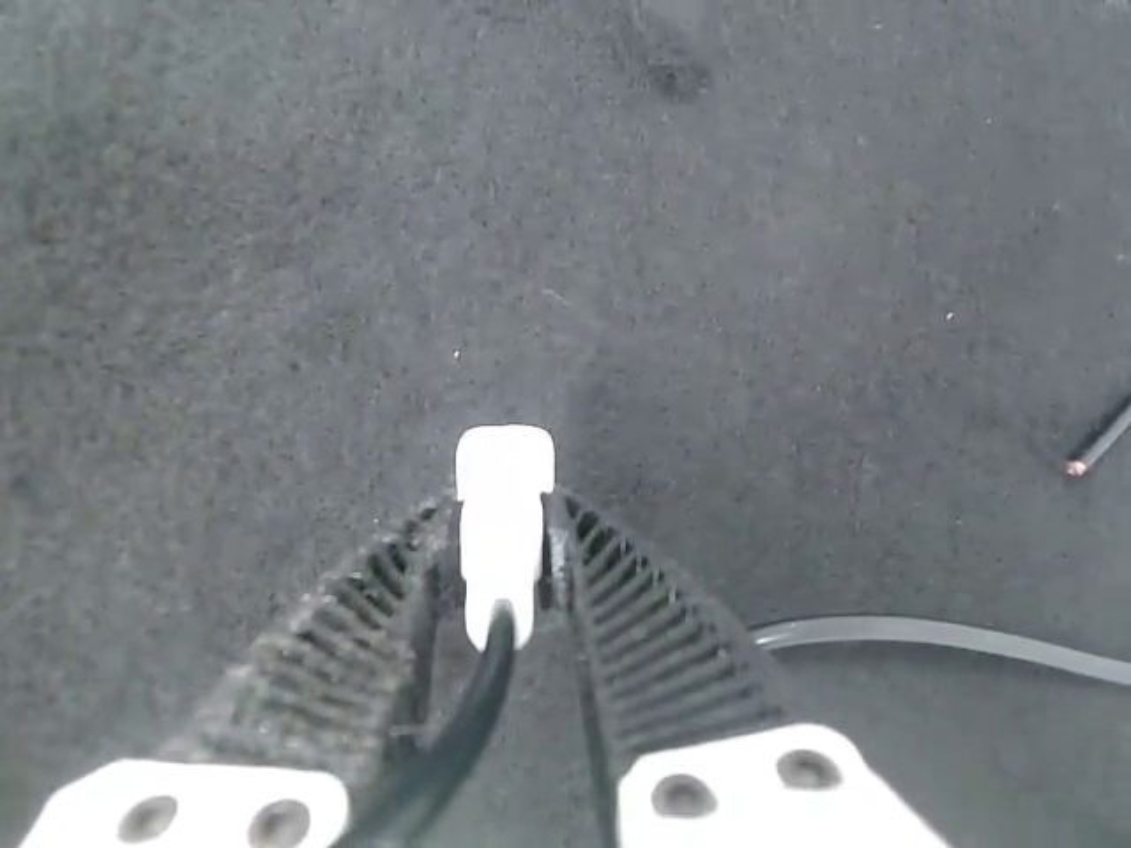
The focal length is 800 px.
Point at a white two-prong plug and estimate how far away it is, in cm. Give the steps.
Location: (504, 506)
Opposite edges: (460, 537), (543, 537)
Span in pixels = 543 - 460 = 83 px
Real span ≈ 1.3 cm
Distance from the camera = focal length · real span / span in pixels = 800 · 1.3 / 83 = 12.5 cm
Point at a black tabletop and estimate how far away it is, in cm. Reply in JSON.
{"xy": [265, 214], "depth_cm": 16.3}
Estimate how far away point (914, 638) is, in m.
0.172
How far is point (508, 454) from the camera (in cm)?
12.8
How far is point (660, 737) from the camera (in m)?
0.082
